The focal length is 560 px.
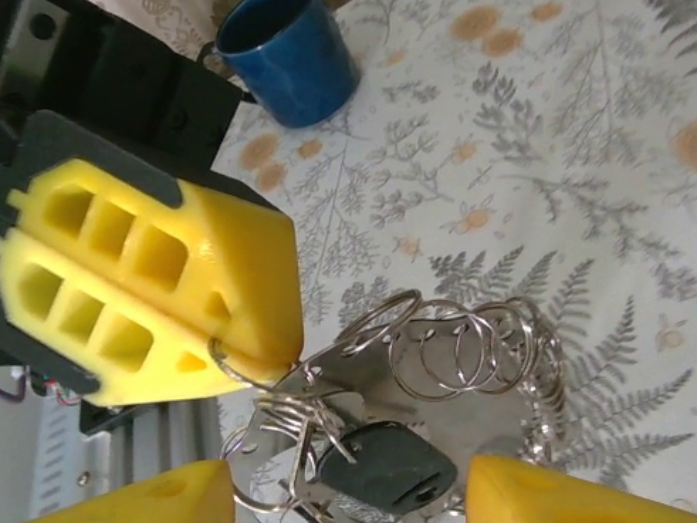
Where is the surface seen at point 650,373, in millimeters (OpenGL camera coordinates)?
(135, -50, -246)

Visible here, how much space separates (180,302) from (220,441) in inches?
10.13

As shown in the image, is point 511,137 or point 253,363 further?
point 511,137

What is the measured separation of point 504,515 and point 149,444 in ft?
1.079

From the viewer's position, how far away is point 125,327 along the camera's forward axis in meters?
0.114

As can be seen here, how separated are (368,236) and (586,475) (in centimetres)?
19.3

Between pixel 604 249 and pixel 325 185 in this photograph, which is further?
pixel 325 185

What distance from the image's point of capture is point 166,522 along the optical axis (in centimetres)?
6.9

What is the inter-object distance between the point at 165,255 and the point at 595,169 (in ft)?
0.905

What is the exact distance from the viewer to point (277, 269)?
119 millimetres

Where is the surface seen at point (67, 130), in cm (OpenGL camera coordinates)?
(-5.8, 2.7, -11.4)

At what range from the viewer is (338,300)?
1.143 ft

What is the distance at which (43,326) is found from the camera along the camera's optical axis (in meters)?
0.117

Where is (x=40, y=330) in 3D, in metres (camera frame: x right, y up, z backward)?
(-0.066, -0.015, -0.117)

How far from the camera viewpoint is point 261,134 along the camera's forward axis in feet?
1.614

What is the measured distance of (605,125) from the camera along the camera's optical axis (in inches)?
13.02

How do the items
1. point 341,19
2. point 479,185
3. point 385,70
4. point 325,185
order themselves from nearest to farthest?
point 479,185
point 325,185
point 385,70
point 341,19

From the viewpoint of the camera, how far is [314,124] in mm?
461

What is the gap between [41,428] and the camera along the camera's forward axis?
16.04 inches

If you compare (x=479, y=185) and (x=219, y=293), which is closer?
(x=219, y=293)

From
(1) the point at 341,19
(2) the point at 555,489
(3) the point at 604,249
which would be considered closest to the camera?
(2) the point at 555,489

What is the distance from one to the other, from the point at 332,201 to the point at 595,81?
189mm
